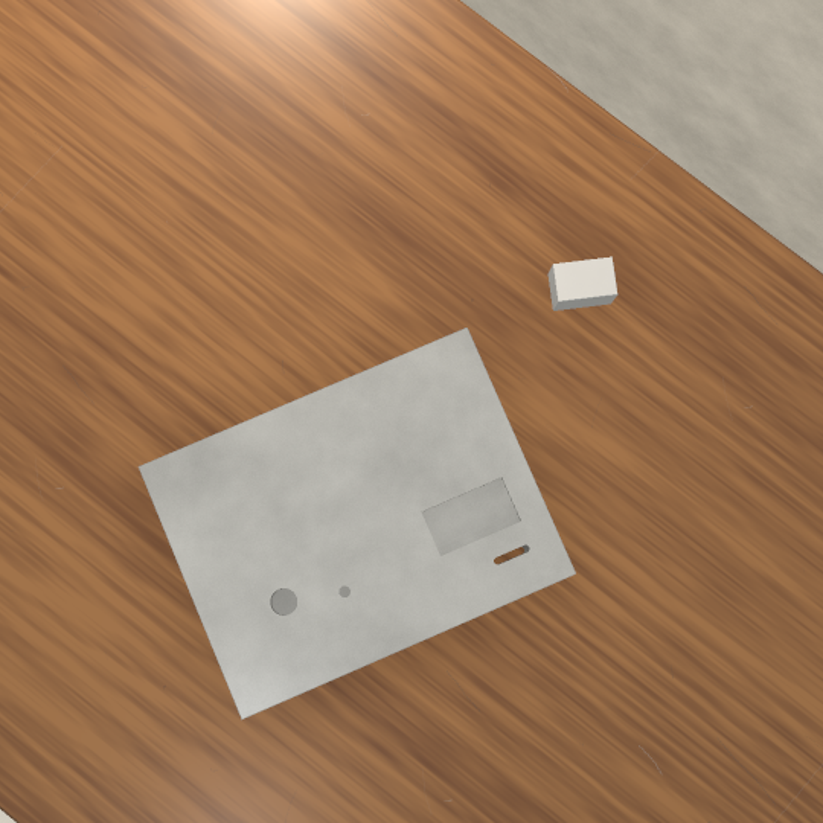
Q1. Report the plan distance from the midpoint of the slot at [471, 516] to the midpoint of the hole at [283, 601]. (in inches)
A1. 4.9 inches.

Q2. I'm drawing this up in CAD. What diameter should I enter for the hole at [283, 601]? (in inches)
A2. 0.6 inches.

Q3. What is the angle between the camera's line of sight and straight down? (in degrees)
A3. 7 degrees.

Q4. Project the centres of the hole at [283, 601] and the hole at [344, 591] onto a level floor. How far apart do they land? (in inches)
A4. 1.4 inches.

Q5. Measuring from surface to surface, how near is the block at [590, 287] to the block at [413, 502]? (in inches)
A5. 2.3 inches.

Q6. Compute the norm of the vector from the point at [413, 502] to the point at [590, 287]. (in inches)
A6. 6.8 inches.

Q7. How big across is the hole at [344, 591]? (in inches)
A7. 0.3 inches.

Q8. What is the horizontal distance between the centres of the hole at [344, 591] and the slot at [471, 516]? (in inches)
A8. 3.5 inches.

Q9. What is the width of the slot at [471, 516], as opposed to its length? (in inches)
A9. 1.1 inches.

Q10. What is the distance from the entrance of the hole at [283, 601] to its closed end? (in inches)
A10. 0.4 inches.

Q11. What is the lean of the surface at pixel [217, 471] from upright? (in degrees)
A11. 90 degrees.

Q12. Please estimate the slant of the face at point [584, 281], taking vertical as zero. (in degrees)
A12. 90 degrees.

